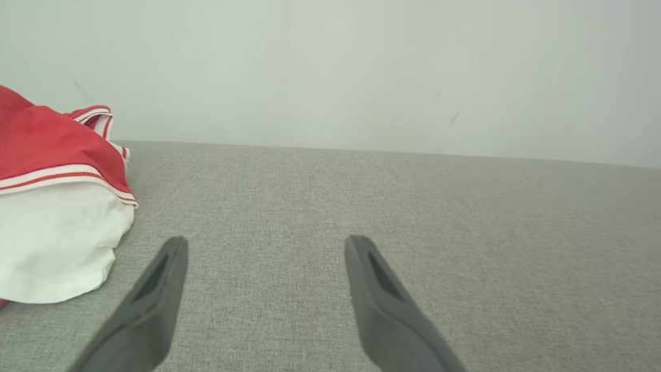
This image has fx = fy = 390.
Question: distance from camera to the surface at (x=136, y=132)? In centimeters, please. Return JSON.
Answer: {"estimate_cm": 60.5}

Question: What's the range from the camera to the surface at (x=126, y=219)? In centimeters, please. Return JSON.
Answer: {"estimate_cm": 27.8}

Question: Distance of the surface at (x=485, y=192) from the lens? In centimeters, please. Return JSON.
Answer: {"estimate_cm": 38.9}

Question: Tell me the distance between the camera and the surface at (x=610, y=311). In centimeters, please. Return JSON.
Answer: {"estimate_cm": 26.3}

